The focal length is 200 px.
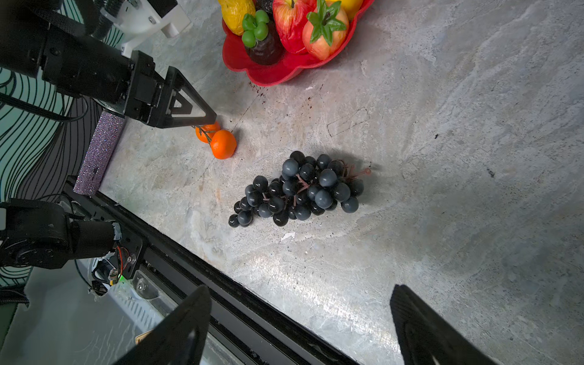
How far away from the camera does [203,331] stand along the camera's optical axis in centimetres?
8.7

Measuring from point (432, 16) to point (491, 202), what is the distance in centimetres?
22.1

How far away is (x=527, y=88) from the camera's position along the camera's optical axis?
0.205 m

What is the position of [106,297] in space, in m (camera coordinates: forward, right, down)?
(0.385, -0.366, 0.207)

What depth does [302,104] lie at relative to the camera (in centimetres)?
30.6

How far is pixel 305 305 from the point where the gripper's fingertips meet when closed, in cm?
17.8

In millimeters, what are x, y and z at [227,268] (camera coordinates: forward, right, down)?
(300, -107, 122)

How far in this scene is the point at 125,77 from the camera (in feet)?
0.730

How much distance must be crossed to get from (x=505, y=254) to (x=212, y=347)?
1.159 ft

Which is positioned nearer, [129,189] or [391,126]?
[391,126]

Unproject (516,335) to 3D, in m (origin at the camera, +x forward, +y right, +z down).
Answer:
(0.174, 0.183, 0.125)

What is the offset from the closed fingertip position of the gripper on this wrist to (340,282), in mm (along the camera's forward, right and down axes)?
(142, 47, 60)

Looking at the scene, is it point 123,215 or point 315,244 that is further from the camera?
point 123,215

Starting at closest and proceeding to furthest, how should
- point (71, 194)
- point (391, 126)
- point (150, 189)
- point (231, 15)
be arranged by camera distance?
point (391, 126) < point (231, 15) < point (150, 189) < point (71, 194)

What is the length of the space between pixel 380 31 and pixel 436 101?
0.407ft

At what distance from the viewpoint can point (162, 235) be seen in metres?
0.376

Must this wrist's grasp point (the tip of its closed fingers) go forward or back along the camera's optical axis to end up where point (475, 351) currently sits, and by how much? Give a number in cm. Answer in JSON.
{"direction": "back", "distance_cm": 3.3}

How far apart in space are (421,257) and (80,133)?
0.822 meters

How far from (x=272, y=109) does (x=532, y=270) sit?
0.339m

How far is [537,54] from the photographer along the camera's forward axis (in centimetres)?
20.7

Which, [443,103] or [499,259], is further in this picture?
[443,103]

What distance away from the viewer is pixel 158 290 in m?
0.338

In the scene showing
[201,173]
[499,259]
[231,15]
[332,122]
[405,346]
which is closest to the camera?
[405,346]

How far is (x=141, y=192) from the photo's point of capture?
41.7 centimetres

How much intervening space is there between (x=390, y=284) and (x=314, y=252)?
0.089 metres

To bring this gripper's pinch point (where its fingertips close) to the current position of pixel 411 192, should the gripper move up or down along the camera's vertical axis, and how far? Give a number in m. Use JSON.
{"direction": "up", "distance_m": 0.037}

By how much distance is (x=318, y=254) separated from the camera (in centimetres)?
25.3
